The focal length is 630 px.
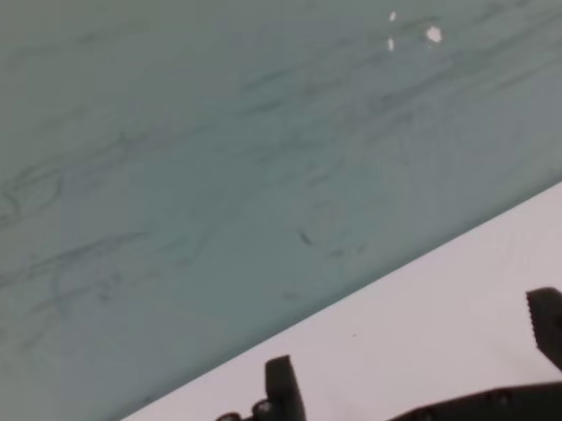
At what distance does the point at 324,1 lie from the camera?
1.045 ft

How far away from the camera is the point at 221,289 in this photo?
0.347 meters

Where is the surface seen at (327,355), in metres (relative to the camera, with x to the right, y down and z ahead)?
(0.025, 0.078, 0.336)

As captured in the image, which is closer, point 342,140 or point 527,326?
point 527,326

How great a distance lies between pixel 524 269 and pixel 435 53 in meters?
0.128

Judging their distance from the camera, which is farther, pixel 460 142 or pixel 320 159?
pixel 460 142

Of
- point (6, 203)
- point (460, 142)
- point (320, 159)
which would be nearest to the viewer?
point (6, 203)

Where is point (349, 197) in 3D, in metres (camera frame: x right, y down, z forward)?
(0.039, -0.007, 0.360)

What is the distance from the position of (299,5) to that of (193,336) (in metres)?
0.184

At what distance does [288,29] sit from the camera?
12.44 inches

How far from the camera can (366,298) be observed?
36.8 centimetres

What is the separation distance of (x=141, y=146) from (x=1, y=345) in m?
0.121

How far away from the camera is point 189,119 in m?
0.311

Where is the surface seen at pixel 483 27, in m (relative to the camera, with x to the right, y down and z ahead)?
(0.113, -0.102, 0.358)

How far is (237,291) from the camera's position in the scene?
35.2 centimetres

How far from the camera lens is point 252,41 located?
1.019 feet

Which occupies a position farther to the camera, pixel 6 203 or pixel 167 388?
pixel 167 388

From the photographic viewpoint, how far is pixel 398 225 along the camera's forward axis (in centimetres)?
38.0

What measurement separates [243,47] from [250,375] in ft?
0.564

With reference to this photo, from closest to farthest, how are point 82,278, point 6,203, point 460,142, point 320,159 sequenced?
point 6,203 → point 82,278 → point 320,159 → point 460,142

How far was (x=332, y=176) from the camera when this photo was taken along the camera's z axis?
0.352 m

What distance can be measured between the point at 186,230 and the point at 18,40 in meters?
0.119

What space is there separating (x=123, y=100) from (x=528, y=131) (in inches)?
9.71
